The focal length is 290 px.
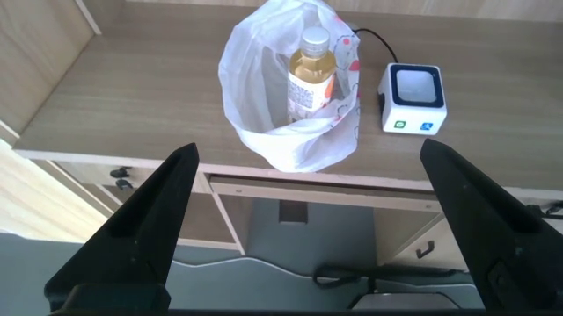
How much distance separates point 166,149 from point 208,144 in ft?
0.23

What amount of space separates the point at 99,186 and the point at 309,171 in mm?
510

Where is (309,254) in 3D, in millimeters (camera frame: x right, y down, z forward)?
(110, 336, 1089)

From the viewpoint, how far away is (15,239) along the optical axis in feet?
3.77

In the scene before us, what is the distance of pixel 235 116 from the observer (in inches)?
18.04

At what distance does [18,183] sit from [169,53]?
0.44m

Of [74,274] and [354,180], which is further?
[354,180]

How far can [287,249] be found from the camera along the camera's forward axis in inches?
43.31

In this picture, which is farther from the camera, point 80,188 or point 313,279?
point 313,279

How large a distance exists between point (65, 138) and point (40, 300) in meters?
0.87

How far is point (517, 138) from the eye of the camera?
51.0 cm

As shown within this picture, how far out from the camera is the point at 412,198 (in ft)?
1.82

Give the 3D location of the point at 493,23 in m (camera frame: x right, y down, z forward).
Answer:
(0.518, -0.342, 0.701)

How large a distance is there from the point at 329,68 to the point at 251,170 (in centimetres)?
19.9

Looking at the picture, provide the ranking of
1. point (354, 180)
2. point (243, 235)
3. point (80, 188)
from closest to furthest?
point (354, 180) < point (80, 188) < point (243, 235)

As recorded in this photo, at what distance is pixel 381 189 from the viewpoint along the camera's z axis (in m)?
0.55

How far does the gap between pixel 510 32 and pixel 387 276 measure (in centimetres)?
81.6

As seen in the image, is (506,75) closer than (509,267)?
No

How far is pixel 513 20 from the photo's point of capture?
2.314ft

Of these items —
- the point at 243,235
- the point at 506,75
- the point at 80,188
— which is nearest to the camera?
the point at 506,75

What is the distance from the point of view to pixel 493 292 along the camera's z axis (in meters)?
0.09

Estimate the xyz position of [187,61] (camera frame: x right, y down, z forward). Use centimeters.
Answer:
(-19.3, -21.7, 62.0)

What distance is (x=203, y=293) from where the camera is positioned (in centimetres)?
101.5
